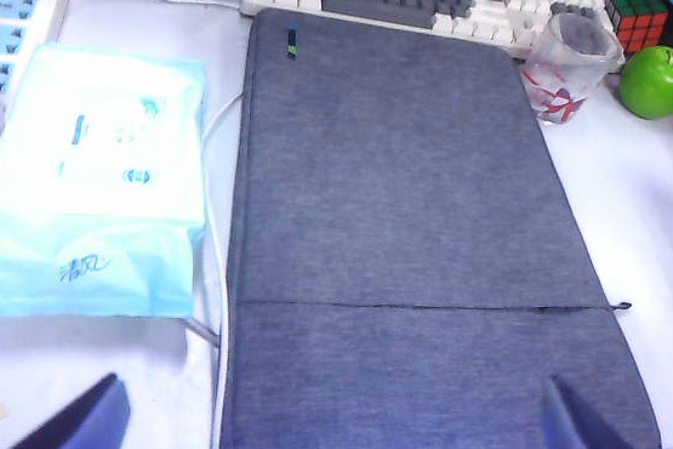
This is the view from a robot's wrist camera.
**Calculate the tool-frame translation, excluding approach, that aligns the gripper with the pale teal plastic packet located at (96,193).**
left: 159 mm, down: 91 mm

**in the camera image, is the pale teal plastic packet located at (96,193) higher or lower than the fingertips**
higher

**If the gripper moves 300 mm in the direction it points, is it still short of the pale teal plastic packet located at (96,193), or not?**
no

